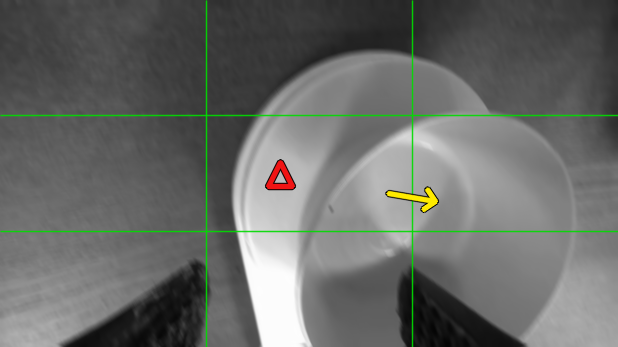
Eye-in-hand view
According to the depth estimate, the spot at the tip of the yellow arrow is 6.4 inches from the camera.
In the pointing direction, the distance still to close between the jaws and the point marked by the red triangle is 2.2 inches.
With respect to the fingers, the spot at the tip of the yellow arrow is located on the right.
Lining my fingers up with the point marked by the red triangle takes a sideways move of 0.5 inches to the left.
